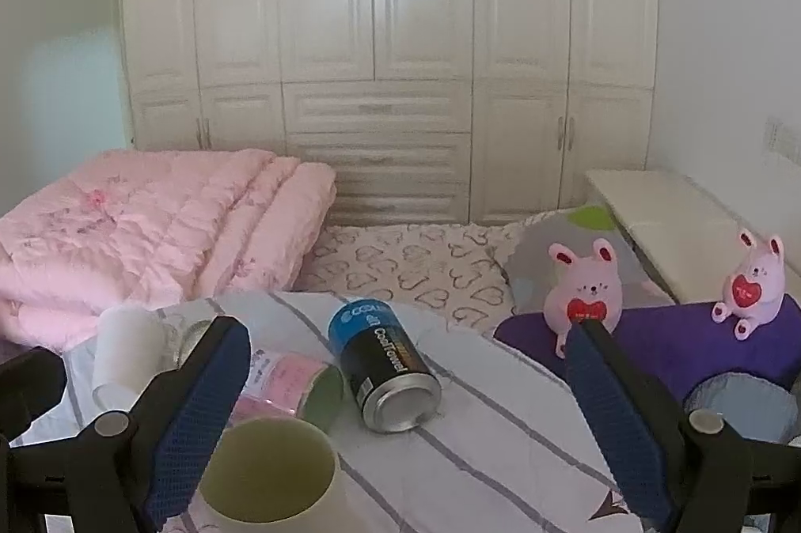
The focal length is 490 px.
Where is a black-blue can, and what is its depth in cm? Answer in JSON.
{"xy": [393, 386], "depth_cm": 33.5}
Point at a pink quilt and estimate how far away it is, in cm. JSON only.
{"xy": [146, 228], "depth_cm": 106.6}
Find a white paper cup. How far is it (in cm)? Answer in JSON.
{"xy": [270, 485], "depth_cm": 24.5}
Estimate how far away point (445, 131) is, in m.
1.99
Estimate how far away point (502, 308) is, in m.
1.21
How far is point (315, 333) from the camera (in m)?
0.47
